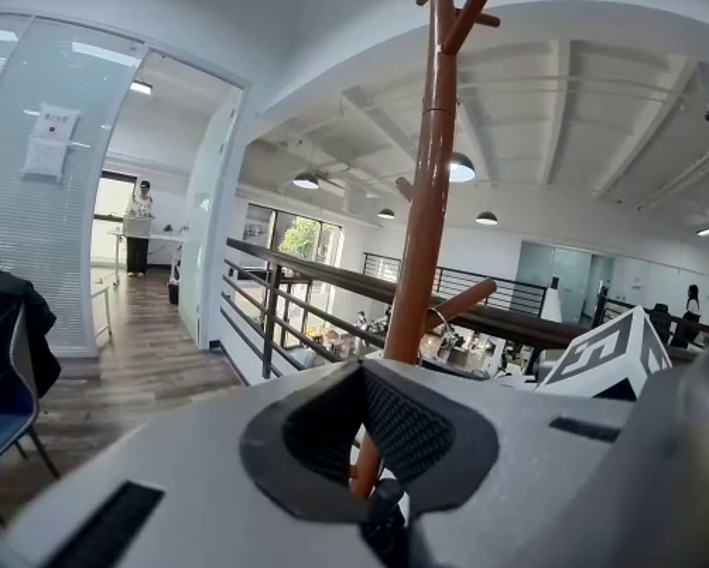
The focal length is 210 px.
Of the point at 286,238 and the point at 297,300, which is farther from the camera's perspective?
the point at 286,238

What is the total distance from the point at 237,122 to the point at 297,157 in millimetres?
3807

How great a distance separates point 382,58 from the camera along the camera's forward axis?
0.784 metres

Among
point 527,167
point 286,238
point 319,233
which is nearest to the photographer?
point 527,167

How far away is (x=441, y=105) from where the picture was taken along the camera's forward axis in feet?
0.484

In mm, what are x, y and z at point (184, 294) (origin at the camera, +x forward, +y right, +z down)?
(2000, -1867, 165)

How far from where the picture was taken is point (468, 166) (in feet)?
6.447

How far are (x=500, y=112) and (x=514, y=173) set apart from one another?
2306 millimetres

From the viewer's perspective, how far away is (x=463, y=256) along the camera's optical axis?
5525mm

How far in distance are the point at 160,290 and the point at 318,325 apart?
4.830m

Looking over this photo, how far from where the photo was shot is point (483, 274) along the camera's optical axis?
17.276 feet

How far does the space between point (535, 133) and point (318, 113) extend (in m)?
4.022

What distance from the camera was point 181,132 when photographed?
2733 mm

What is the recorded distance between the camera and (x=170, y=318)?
203.4 centimetres

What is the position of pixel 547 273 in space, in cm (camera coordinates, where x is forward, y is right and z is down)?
(435.1, 492.7, -12.6)

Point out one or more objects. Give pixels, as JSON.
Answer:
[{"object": "hanger", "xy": [363, 462]}]

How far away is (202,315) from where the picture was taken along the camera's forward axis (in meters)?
1.649

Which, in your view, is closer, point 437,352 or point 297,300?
point 297,300
